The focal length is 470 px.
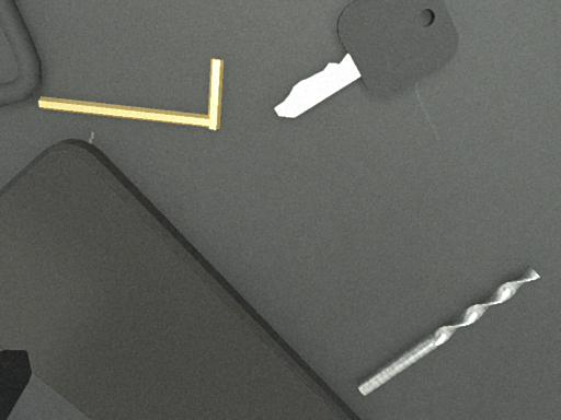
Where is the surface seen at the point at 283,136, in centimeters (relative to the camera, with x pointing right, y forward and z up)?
(0.1, 12.7, 2.0)

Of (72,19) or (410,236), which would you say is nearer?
(72,19)

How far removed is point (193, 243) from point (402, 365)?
77 millimetres

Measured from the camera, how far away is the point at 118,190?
12.6 centimetres

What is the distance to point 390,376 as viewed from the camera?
0.153 meters

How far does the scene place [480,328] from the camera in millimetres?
151

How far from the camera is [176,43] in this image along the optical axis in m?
0.119

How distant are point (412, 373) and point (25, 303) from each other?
12.4 cm

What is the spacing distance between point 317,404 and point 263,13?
0.389 ft

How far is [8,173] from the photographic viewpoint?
0.436 feet

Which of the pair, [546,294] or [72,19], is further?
[546,294]

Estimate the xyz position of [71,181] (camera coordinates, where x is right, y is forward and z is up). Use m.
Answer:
(-0.055, 0.125, 0.008)

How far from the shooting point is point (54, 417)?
16.9 cm

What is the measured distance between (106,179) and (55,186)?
1.4 cm

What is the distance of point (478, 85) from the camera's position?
4.78 inches

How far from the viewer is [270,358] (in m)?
0.146
